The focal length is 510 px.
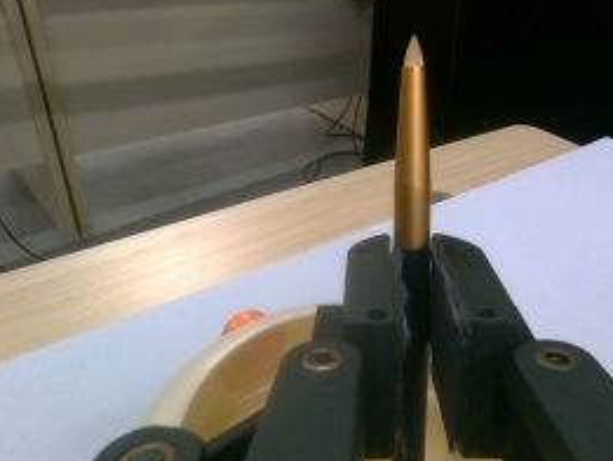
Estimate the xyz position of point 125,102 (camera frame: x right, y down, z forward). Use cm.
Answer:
(-45.4, -32.4, 135.8)

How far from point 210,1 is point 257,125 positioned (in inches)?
20.98

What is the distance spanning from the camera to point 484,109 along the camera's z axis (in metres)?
1.292

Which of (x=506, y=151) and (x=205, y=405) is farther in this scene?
(x=506, y=151)

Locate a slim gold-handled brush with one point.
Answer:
(409, 142)

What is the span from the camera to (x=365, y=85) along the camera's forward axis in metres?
1.858

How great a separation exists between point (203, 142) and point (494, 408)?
172.9 cm

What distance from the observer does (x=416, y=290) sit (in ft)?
0.284

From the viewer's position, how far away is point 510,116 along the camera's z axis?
3.984ft

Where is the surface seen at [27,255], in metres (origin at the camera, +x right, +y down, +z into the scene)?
(-0.709, 0.065, 1.381)

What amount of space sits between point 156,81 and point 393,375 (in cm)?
142.8

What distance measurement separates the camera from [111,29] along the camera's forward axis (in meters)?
1.261

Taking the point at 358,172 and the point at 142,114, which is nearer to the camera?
the point at 358,172

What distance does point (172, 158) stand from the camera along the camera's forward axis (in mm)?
1657

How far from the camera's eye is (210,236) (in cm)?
37.2

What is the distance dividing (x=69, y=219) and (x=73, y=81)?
0.358 m

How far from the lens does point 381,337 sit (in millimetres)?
73
